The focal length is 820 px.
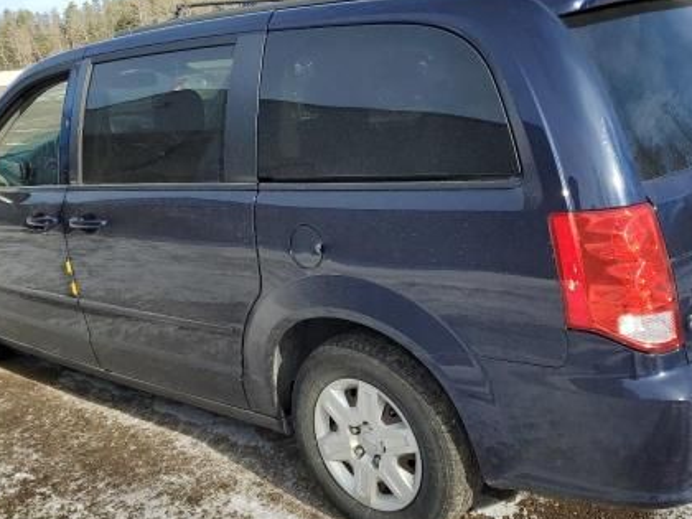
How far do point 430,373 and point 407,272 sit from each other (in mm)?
324

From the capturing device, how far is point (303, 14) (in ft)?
9.23

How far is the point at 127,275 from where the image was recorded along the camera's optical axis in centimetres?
341

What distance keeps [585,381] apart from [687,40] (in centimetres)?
116

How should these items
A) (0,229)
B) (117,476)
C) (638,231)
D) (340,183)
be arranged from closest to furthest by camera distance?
1. (638,231)
2. (340,183)
3. (117,476)
4. (0,229)

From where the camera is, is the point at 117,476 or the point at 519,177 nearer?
the point at 519,177

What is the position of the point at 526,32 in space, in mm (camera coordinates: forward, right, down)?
(2250, 498, -628)

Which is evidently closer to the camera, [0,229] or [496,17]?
[496,17]

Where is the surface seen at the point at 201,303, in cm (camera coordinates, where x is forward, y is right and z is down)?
(313, -55, 17)

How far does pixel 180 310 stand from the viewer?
323 centimetres

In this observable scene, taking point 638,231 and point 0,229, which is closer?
point 638,231

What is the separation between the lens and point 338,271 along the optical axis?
2606 millimetres

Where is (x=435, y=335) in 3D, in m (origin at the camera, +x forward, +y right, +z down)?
(2.41, 0.26, 0.22)

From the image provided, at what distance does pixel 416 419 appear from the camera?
2549 millimetres

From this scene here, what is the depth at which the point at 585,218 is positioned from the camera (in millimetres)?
2108

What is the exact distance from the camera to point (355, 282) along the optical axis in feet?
8.40

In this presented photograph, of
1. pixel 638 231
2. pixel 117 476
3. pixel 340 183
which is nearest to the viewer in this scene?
pixel 638 231

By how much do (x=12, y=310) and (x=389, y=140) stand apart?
8.69ft

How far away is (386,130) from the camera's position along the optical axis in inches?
99.4

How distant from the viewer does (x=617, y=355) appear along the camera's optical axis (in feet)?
6.98

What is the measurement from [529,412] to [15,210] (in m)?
2.78

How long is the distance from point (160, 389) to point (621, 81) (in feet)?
7.55

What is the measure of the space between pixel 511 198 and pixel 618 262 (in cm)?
33
